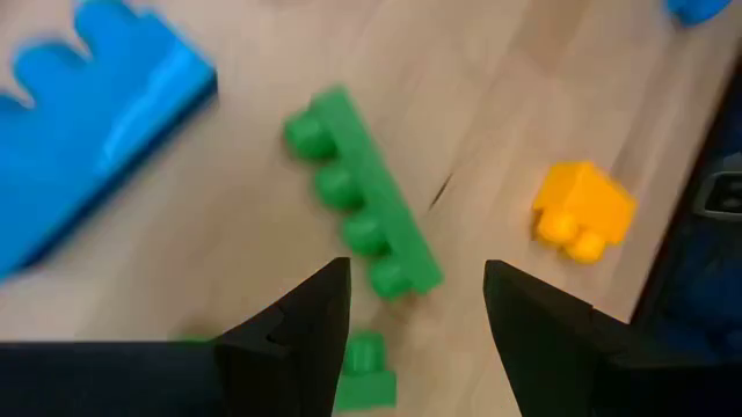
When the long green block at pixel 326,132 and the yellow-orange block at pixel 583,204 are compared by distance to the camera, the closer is the long green block.
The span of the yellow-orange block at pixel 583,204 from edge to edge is 7cm.
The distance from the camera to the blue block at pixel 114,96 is 16cm.
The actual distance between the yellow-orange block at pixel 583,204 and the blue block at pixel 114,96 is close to 28cm.
